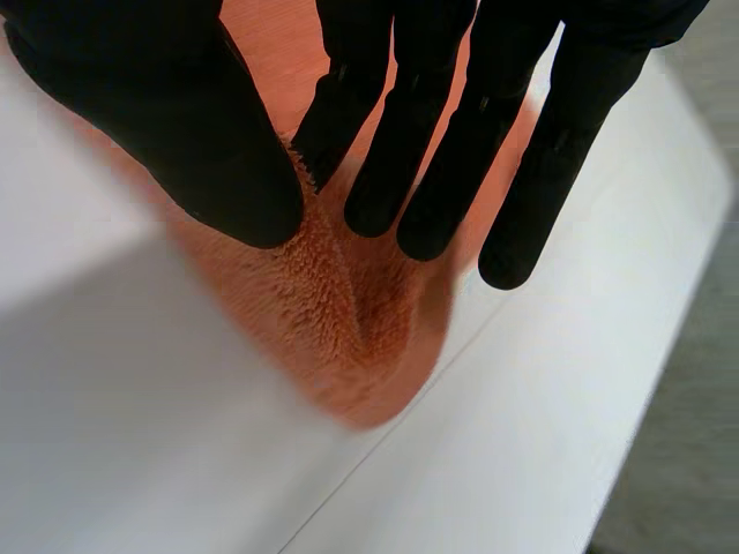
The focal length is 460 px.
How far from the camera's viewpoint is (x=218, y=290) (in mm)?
174

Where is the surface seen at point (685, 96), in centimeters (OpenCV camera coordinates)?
(39.1, -21.6, 55.0)

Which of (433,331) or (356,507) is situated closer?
(356,507)

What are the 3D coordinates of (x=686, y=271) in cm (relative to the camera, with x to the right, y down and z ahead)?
(28.5, -0.1, 40.0)

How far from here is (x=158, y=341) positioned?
0.526 feet

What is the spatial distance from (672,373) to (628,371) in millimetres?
553

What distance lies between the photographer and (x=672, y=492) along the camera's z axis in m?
0.87

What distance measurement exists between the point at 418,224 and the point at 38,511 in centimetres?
14.0

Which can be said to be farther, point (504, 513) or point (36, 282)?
point (504, 513)

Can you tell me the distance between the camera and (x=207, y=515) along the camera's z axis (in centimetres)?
15.6

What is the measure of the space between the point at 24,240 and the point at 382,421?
0.15 m

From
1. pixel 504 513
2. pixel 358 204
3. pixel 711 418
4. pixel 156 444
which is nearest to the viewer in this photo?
pixel 358 204

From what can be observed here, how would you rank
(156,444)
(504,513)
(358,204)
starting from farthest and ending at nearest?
(504,513)
(156,444)
(358,204)

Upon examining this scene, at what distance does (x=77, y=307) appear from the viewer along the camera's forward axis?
5.91 inches

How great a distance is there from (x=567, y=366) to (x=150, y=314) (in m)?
0.23

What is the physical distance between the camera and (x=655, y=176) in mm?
421

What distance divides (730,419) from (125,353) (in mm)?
889

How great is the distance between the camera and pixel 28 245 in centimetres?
14.7

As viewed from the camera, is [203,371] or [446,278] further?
[446,278]

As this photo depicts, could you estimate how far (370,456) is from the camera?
193mm

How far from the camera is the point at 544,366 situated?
0.27 m

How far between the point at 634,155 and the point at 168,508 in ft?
1.46

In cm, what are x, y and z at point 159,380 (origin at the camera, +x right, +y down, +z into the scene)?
(-7.2, 3.7, 15.8)
